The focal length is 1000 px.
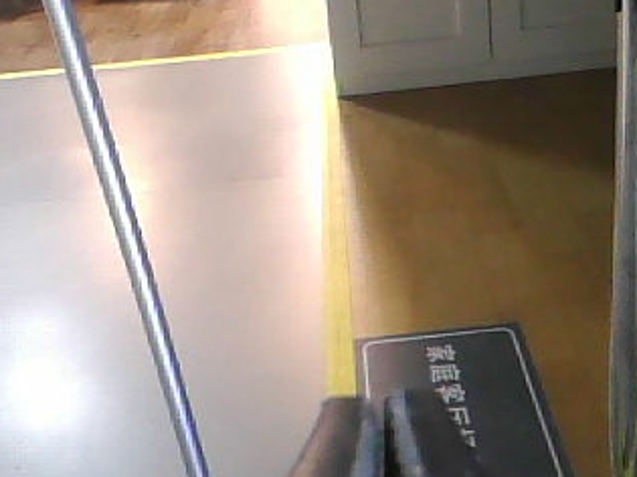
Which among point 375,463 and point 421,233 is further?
point 421,233

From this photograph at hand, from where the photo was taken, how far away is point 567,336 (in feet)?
5.58

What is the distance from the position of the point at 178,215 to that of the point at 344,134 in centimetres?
53.8

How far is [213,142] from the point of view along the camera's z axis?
2725 millimetres

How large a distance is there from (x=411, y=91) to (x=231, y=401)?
1.43 meters

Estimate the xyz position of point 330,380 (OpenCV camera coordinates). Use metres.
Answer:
(0.021, 0.238, 1.683)

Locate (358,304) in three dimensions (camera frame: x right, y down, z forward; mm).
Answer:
(77, 124, 1892)

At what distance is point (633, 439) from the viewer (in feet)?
3.36

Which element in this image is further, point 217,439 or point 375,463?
point 217,439

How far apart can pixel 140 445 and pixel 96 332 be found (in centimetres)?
38.6

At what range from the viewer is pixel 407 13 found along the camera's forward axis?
2.82 m

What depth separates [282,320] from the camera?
187.6 centimetres

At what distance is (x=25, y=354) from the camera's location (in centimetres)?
190.2

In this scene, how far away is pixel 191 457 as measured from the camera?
1113 mm

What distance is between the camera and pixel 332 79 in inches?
119.61

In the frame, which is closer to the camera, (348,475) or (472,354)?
(348,475)

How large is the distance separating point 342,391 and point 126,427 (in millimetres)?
354

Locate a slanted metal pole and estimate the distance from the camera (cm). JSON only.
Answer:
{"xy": [100, 154], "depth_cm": 94.5}
